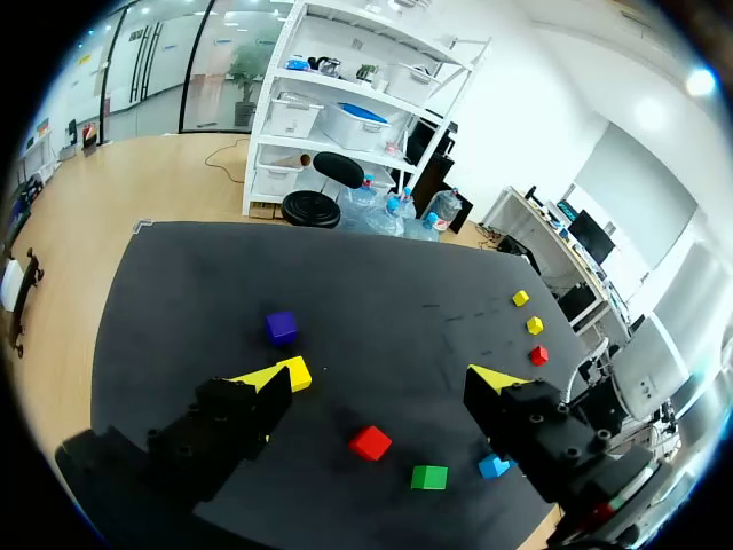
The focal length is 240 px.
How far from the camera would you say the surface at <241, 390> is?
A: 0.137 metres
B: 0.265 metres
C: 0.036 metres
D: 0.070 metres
D

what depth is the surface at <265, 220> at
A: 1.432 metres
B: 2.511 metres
A

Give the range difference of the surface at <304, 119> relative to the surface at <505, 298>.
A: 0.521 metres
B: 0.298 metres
A

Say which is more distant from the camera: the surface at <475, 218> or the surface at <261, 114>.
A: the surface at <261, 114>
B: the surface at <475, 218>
B

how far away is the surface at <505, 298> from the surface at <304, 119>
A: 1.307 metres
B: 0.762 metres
A

